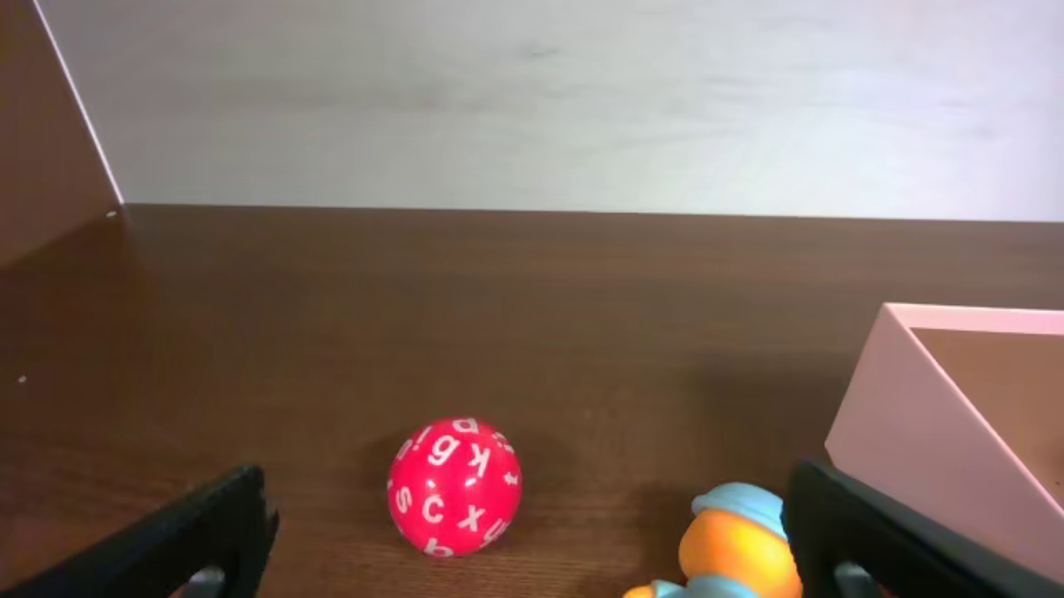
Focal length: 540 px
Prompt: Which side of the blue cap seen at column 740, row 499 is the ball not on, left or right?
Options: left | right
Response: right

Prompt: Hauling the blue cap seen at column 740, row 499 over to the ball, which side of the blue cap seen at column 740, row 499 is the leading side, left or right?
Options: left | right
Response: left

